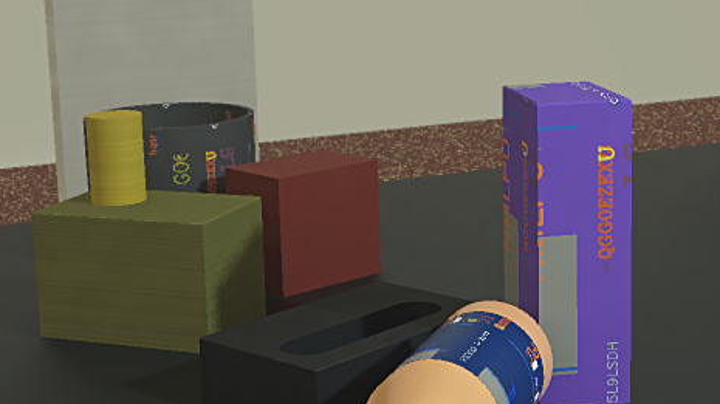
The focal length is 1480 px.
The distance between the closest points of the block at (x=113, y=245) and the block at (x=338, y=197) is 0.035 m.
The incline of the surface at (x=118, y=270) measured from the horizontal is 90 degrees.
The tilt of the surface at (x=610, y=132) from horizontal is 90 degrees.
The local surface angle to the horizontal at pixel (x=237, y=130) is 90 degrees.
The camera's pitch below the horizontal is 12 degrees.
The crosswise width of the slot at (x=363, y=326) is 0.022 m.
